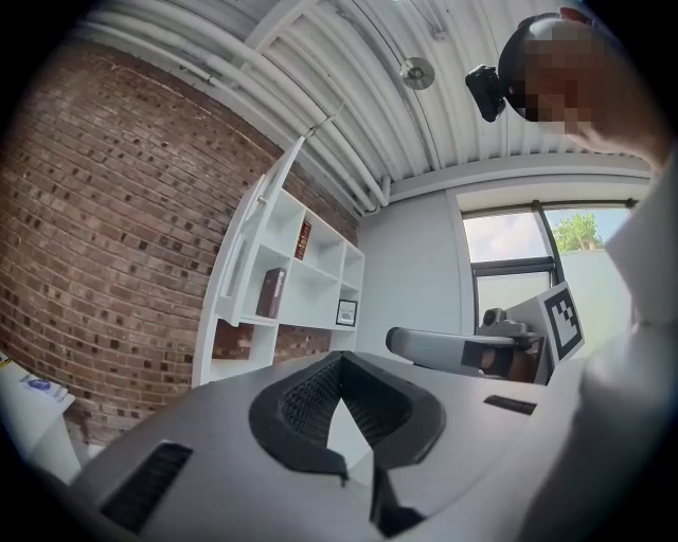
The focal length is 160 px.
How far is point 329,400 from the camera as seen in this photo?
0.093m

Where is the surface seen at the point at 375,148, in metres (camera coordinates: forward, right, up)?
(1.352, 0.368, 1.232)

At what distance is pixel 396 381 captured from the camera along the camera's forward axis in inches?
2.71

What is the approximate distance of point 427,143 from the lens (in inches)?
46.03

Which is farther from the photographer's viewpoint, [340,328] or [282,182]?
[340,328]

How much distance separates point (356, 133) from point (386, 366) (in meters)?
1.790

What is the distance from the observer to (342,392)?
10.1 centimetres

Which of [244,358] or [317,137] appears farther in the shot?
[317,137]

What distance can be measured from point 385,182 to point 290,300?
1.592m

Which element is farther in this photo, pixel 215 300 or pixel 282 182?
pixel 215 300

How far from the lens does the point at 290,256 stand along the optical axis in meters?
0.786

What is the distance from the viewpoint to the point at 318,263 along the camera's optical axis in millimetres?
1245

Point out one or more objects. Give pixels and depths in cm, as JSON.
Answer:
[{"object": "thin white panel", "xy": [246, 228], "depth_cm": 58.5}]

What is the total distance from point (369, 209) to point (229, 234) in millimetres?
1395

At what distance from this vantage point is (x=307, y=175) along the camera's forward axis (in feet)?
4.418

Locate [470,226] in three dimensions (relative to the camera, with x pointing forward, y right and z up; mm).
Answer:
(1440, 1460, 502)

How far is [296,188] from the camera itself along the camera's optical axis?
4.025ft

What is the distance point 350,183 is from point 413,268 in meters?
0.978
